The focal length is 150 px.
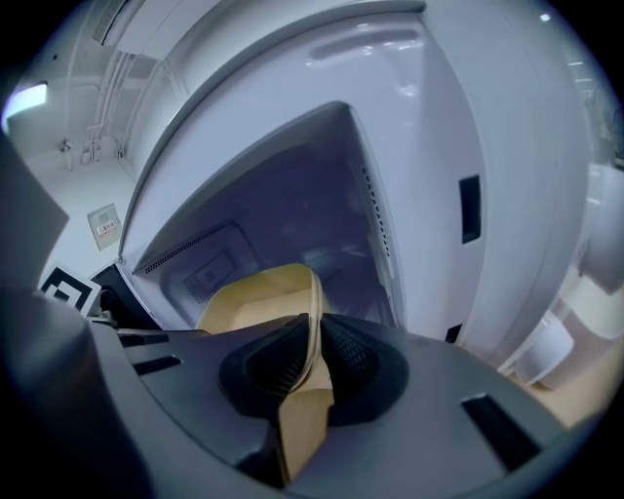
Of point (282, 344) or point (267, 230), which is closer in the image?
point (282, 344)

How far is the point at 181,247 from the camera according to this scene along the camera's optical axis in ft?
0.704

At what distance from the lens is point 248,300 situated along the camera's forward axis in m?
0.186

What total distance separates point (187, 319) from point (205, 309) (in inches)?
3.58

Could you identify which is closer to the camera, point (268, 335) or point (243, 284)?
point (268, 335)

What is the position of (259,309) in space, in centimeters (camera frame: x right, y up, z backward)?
(-6.9, -8.1, -17.3)

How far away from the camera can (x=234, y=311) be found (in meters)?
0.184

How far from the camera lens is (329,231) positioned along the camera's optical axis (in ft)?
1.126

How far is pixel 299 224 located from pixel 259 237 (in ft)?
0.384

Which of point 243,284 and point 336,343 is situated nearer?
point 336,343

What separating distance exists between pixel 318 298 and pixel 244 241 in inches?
12.89

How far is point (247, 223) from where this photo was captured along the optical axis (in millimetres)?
362

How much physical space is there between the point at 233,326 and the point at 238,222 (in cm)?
27.0

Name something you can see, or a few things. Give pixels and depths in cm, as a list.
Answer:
- container [258, 297]: 18.2 cm

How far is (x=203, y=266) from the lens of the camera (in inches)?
10.59

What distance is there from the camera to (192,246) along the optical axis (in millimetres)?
242

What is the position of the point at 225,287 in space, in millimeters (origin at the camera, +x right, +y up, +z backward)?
(-121, -58, -182)

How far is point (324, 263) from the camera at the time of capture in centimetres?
32.5
